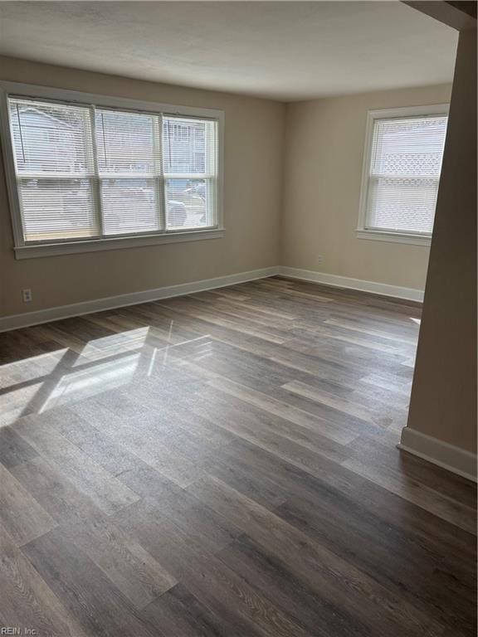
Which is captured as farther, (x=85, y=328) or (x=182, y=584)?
(x=85, y=328)

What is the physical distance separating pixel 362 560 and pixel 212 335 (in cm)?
278

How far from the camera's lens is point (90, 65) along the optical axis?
13.8ft

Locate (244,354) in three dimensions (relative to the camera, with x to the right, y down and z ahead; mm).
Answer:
(47, 314, 3926)

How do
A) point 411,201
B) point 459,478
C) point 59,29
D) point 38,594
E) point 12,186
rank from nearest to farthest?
point 38,594 → point 459,478 → point 59,29 → point 12,186 → point 411,201

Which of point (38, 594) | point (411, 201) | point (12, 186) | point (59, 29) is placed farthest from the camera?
point (411, 201)

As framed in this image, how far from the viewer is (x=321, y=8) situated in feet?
8.68

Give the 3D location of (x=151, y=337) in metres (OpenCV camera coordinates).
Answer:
(-0.84, 0.19, 4.31)

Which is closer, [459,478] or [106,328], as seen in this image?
[459,478]

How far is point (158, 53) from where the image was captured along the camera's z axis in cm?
372

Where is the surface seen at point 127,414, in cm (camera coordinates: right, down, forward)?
(-72, 62, 293)

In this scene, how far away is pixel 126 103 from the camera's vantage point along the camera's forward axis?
4781mm

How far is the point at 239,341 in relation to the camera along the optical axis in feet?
13.9

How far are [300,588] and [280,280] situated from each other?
532cm

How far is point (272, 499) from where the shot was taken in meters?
2.17

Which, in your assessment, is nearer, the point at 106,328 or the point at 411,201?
the point at 106,328

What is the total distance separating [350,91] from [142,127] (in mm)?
2568

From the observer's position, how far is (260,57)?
3.82m

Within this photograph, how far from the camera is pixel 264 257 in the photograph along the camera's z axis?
6.90 m

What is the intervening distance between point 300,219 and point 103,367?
414 cm

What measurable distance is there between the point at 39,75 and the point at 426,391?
13.9ft

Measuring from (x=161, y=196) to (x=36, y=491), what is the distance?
3916 millimetres

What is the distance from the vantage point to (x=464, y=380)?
231 centimetres
